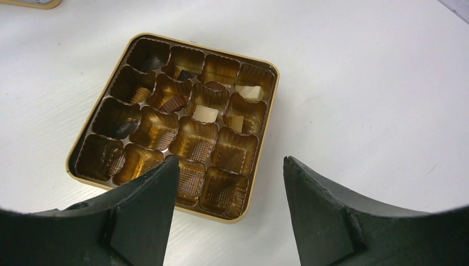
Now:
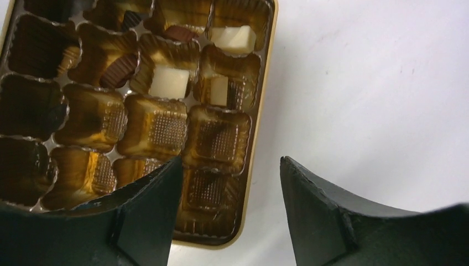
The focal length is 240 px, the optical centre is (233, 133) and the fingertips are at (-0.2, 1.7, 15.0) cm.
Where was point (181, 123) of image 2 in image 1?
[207, 145]
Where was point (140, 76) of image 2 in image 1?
[188, 108]
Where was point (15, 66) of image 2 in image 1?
[112, 94]
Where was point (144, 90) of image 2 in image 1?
[188, 117]
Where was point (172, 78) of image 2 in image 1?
[206, 113]
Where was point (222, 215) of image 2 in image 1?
[229, 211]
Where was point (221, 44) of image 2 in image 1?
[242, 95]
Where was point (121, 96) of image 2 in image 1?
[177, 116]
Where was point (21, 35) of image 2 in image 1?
[120, 76]
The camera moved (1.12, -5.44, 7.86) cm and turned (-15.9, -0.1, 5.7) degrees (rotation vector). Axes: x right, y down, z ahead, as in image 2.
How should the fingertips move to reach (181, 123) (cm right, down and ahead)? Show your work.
Match in image 1: (207, 145)
Lens distortion: small
Without the rotation = (207, 145) rotated by (15.9, 0.1, -5.7) degrees = (205, 80)
Disparity in y = 80 - 123 = -43 px
Pixels from centre = 80 - 133 = -53 px
Depth = (focal length * move down - pixels from centre * move ahead) / disparity = (240 * (-5.44) - (-53) * 7.86) / (-43) = (-1305.6 - (-416.58)) / (-43) = -889.02 / (-43) = 20.7 cm
Right of the camera = (x - centre x) * depth / focal length = (181 - 233) * 20.7 / 240 = -4.5 cm
Down from the camera = (y - centre y) * depth / focal length = (123 - 133) * 20.7 / 240 = -0.9 cm
Offset = (right, down, depth) - fingertips = (-4.5, -0.9, 20.7) - (-0.2, 1.7, 15.0) = (-4.3, -2.6, 5.7) cm
Between the fingers? no
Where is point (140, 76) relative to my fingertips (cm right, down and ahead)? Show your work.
Match in image 1: (188, 108)
Lens distortion: small
Without the rotation = (188, 108) rotated by (15.9, 0.1, -5.7) degrees = (179, 42)
Disparity in x = 179 - 140 = 39 px
Pixels from centre = 179 - 233 = -54 px
Depth = (focal length * move right - pixels from centre * move ahead) / disparity = (240 * 1.12 - (-54) * 7.86) / 39 = (268.8 - (-424.44)) / 39 = 693.24 / 39 = 17.8 cm
Right of the camera = (x - centre x) * depth / focal length = (140 - 233) * 17.8 / 240 = -6.9 cm
Down from the camera = (y - centre y) * depth / focal length = (76 - 133) * 17.8 / 240 = -4.2 cm
Offset = (right, down, depth) - fingertips = (-6.9, -4.2, 17.8) - (-0.2, 1.7, 15.0) = (-6.7, -5.9, 2.8) cm
Between the fingers? no
